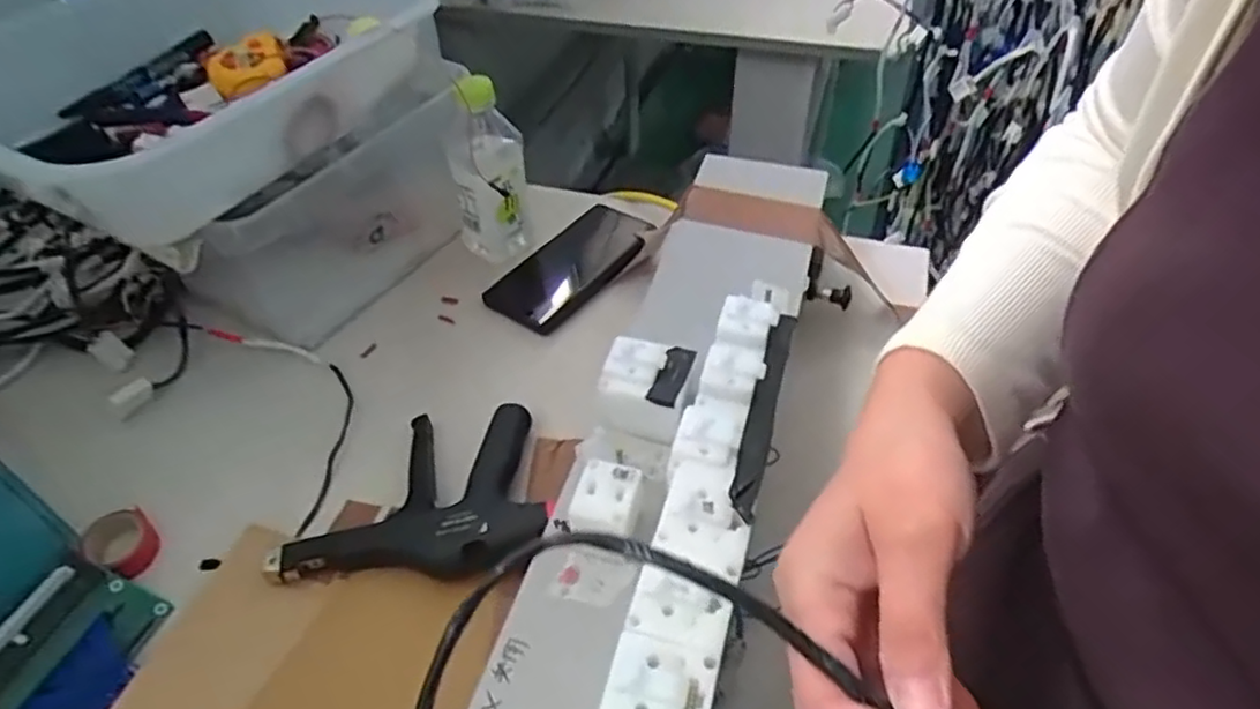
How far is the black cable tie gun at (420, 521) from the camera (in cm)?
50.7
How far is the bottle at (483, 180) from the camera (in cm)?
65.8
